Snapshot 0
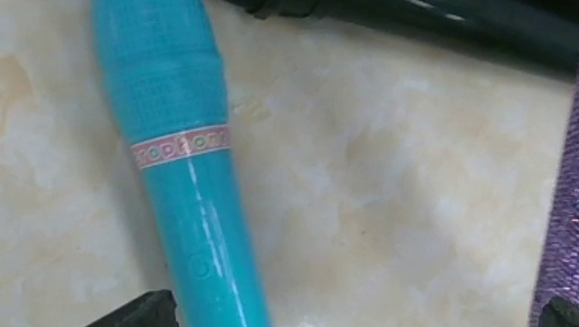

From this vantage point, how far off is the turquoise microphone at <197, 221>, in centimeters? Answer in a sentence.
It's about 24.5cm away.
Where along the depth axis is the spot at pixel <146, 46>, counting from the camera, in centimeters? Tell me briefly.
23.6cm, roughly.
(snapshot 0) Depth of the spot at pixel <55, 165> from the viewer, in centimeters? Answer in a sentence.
It's roughly 25.9cm from the lens.
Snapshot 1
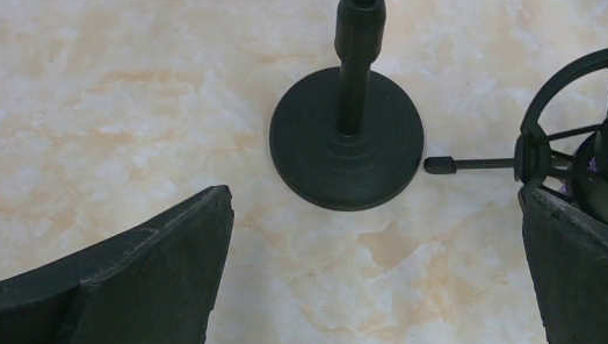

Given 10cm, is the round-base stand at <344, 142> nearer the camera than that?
no
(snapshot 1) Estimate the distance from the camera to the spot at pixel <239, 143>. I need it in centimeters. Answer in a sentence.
The depth is 36.7cm.
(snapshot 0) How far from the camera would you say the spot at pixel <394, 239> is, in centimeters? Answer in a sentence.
I'd estimate 31.2cm.
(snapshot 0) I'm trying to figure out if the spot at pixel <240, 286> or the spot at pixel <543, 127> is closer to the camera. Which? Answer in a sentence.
That would be the spot at pixel <240, 286>.
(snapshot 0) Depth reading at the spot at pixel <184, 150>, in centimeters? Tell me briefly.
About 24.2cm from the camera.
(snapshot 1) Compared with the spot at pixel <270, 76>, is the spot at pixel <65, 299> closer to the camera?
yes
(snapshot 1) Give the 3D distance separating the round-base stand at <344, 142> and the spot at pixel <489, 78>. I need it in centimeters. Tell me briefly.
Looks like 13.6cm.
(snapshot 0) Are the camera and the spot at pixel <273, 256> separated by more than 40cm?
no
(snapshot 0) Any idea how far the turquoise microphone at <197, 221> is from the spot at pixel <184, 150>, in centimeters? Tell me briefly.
About 2.7cm.
